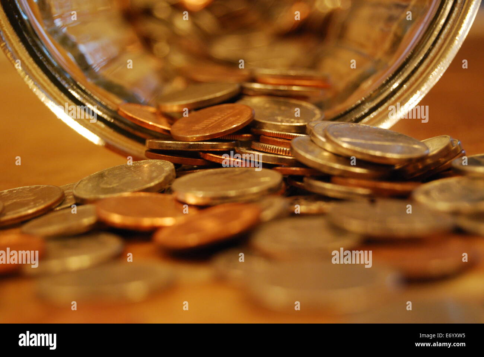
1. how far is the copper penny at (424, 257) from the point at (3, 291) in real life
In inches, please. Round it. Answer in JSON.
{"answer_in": 3}
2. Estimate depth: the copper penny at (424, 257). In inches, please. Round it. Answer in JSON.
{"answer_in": 5}
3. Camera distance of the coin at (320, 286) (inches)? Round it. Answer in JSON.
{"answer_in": 4}
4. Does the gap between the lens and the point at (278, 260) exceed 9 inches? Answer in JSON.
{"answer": false}
